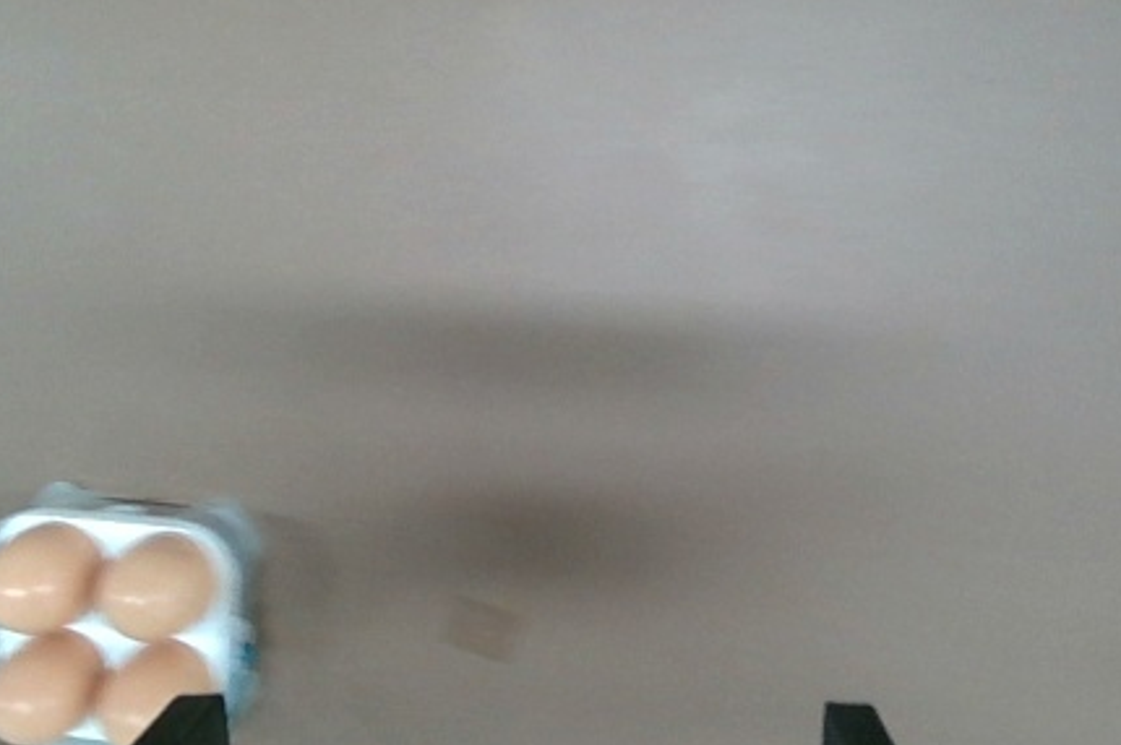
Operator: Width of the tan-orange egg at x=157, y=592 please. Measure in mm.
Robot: Approx. 42 mm
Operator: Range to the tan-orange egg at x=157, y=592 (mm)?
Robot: Approx. 390 mm
